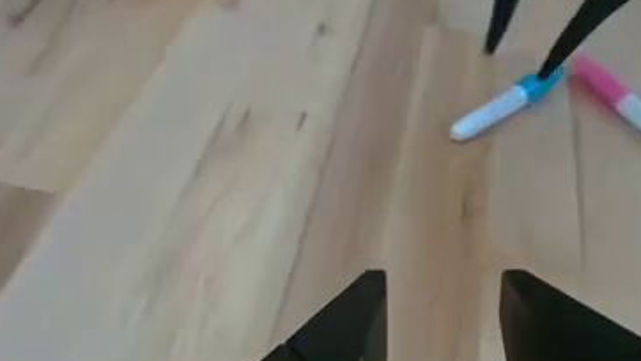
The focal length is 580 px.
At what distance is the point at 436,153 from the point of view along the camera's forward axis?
275 millimetres

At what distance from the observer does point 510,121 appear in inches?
11.55

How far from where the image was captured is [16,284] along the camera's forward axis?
222mm

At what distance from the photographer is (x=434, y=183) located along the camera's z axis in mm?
263

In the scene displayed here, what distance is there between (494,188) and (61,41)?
0.762 ft

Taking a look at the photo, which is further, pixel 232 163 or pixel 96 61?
pixel 96 61

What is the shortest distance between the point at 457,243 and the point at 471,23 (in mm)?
169

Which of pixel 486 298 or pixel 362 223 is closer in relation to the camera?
pixel 486 298

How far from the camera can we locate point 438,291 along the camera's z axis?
22.5cm

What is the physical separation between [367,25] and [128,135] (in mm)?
150

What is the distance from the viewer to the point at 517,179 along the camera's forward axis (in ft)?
0.87

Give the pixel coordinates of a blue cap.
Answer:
[537, 85]

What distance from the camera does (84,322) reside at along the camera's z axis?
213mm

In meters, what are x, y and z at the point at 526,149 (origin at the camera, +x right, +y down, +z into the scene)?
(0.104, -0.016, 0.280)

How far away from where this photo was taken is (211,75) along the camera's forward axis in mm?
304

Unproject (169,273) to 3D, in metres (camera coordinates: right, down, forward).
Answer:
(-0.057, 0.036, 0.227)

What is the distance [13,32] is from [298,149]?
16.5 centimetres

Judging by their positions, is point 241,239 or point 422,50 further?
point 422,50
